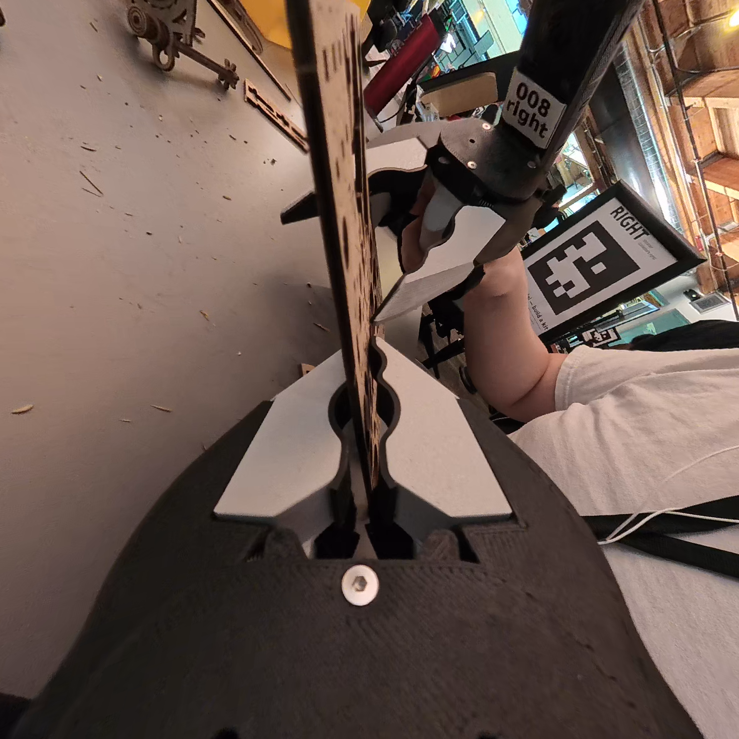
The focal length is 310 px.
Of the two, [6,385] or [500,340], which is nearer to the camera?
[6,385]

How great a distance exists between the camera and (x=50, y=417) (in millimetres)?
90

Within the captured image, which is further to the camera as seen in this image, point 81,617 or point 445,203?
point 445,203

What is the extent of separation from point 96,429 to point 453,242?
0.176 m

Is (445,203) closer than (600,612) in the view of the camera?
No

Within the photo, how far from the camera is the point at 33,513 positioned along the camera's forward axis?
80 millimetres

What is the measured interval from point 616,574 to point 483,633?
22.9 cm

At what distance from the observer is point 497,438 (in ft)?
0.269

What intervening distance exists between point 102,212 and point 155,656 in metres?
0.156

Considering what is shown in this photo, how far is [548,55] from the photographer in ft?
0.515

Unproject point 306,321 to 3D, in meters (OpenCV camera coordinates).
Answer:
(-0.040, -0.031, 0.197)

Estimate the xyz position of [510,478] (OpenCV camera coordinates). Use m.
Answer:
(0.033, 0.025, 0.072)

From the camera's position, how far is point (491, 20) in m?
4.425

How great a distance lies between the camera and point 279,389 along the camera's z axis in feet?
0.516

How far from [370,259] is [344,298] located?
7.1cm

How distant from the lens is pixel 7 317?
92mm

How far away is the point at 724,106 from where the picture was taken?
3527 millimetres

